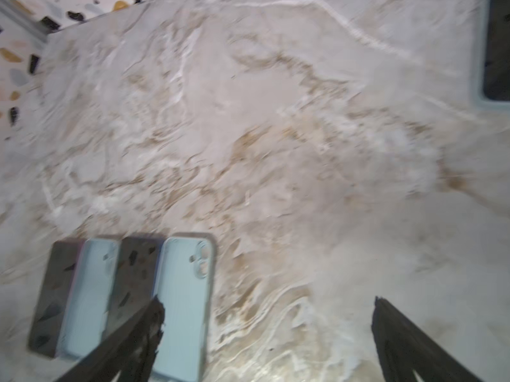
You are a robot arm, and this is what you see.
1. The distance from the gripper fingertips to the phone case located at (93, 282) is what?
The gap is 34.1 cm.
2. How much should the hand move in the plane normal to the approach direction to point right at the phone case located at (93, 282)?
It's 24.9 cm to the left and 16.7 cm down.
